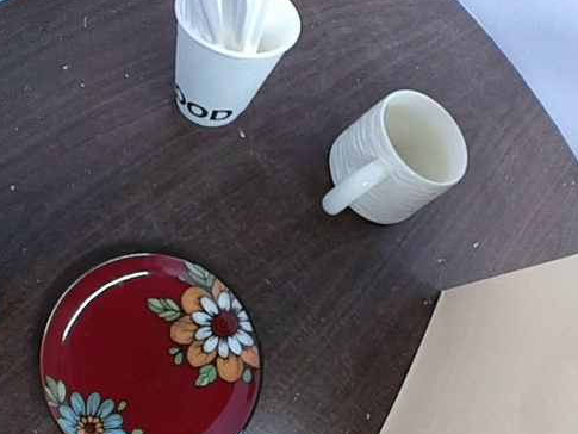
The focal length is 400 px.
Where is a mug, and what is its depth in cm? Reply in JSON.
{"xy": [406, 179], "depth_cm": 29.2}
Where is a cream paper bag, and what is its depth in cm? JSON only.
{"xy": [528, 390], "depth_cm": 21.4}
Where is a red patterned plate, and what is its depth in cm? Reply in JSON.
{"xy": [149, 358], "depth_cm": 26.9}
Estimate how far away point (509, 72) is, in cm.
53.3
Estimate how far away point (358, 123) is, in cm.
32.0
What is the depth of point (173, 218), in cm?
30.3
